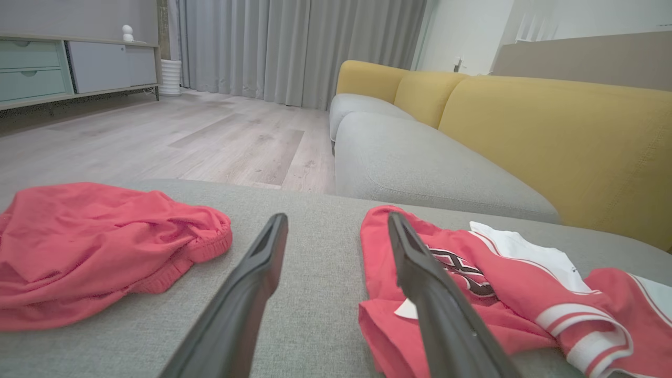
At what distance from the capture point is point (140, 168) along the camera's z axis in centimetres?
119.2

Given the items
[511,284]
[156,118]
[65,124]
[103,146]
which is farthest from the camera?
[156,118]

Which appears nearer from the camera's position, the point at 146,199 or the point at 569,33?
the point at 146,199

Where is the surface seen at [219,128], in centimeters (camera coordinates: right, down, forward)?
(-89.9, -55.9, 197.2)

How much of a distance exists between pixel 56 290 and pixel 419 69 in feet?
11.487

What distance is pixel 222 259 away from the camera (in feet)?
0.819

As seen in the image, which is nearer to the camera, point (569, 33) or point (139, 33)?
point (569, 33)

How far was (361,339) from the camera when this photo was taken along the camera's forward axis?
0.647 feet

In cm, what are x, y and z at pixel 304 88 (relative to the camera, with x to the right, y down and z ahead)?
(-42.7, -152.2, 347.2)

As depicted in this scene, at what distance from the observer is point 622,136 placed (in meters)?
0.592

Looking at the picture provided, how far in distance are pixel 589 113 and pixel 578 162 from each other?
141 millimetres

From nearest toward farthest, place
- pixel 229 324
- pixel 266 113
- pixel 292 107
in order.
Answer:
pixel 229 324
pixel 266 113
pixel 292 107

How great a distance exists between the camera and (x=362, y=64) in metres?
2.627

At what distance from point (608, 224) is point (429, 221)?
1.962 feet

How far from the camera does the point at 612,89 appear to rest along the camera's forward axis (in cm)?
67.2

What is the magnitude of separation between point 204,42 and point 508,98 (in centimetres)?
359.1

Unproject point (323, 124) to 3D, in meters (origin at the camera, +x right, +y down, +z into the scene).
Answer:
(-0.133, -0.805, 2.703)

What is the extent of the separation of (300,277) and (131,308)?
0.134 m

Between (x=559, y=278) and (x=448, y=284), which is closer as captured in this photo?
(x=448, y=284)

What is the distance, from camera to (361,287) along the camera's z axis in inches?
9.58

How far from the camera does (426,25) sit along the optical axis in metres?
2.990

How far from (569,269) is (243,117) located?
2.579 meters

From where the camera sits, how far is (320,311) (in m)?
0.214
